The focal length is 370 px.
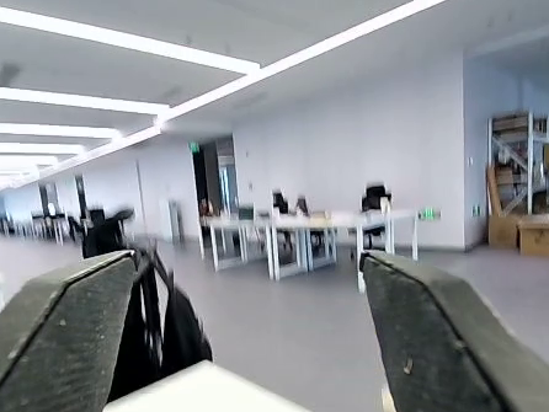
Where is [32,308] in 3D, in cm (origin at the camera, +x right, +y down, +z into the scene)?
(-4.3, 1.8, 6.3)

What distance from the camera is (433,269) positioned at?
0.261 feet

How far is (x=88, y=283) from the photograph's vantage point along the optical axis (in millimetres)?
74

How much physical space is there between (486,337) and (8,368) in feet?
0.243

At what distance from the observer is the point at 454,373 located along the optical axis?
60mm

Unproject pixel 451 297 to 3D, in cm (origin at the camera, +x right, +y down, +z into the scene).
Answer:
(3.2, 1.7, 6.9)

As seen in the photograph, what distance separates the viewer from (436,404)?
0.064 meters

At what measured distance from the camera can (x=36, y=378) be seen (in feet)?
0.184

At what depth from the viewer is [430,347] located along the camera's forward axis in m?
0.066

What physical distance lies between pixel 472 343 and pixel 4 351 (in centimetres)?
7.3

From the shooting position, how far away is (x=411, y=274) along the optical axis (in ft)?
0.251

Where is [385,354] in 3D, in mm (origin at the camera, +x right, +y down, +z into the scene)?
(25, 34, 85)

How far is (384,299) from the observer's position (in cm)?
8.6

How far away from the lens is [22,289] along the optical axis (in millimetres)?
69

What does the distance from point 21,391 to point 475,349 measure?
7.0 cm
